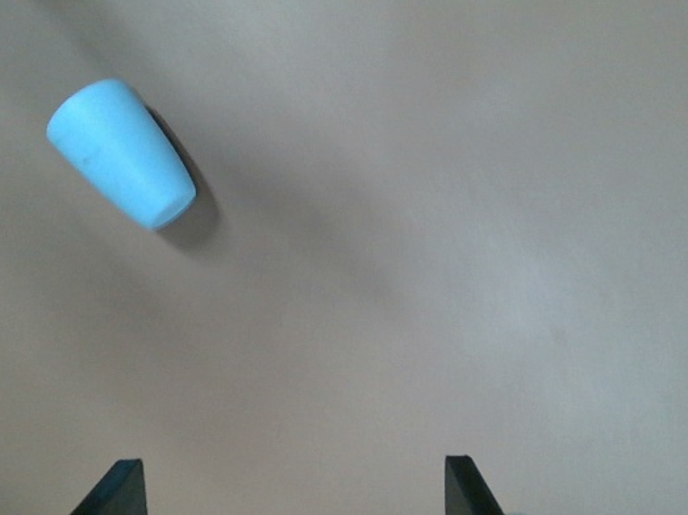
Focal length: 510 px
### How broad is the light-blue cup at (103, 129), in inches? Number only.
2.7

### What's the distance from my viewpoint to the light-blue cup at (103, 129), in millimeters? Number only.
384

